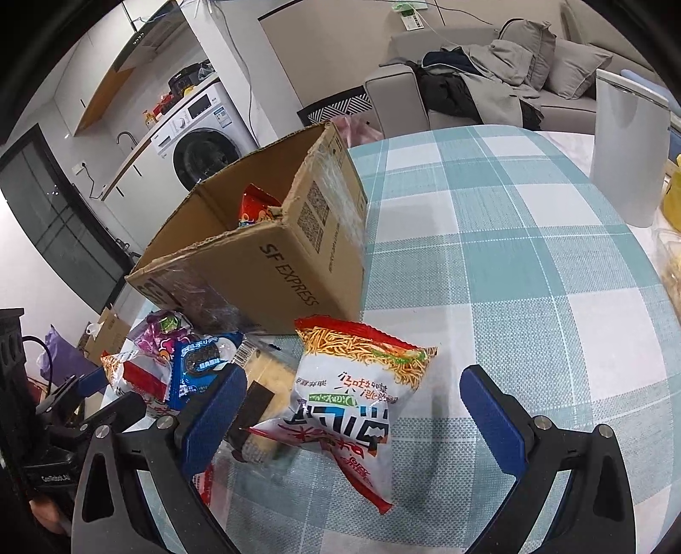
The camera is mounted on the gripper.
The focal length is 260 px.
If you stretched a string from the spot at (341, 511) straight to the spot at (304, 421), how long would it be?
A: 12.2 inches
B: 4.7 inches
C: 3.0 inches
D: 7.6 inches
C
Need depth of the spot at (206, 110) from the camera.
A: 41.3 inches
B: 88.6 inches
A
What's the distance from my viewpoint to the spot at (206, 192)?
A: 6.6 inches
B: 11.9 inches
B
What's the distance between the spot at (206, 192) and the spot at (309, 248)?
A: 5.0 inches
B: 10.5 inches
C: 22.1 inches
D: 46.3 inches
B
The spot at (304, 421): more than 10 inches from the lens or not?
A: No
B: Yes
A
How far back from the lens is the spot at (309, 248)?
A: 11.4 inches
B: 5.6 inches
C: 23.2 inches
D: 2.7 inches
B
